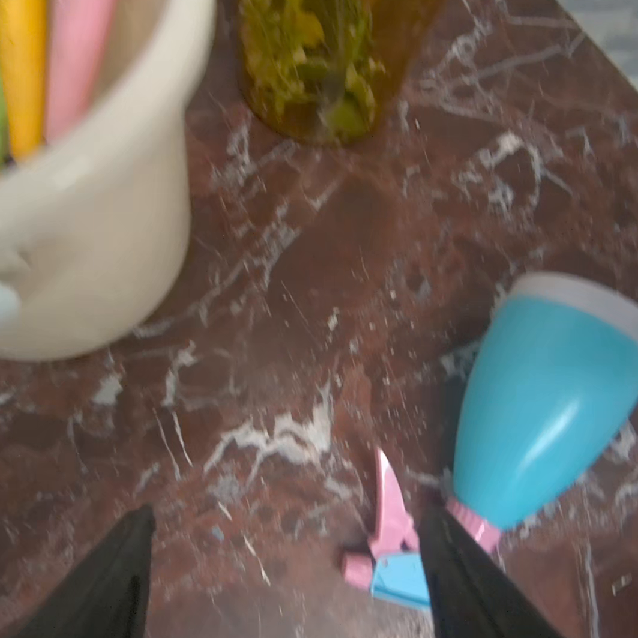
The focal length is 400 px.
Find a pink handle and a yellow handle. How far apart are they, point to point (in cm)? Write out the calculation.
Pink handle: at (88, 20), depth: about 18.5 cm
Yellow handle: at (24, 107), depth: about 21.3 cm
Offset across the image: about 5.4 cm
Depth offset = 21.3 - 18.5 = 2.8 cm
Straight-line distance = sqrt(offset across the image^2 + depth offset^2) = sqrt(5.4^2 + 2.8^2) = 6.1 cm
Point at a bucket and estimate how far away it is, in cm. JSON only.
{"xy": [8, 260], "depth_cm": 10.2}
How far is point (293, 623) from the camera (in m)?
0.231
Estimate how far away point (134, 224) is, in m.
0.168
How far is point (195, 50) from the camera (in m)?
0.125
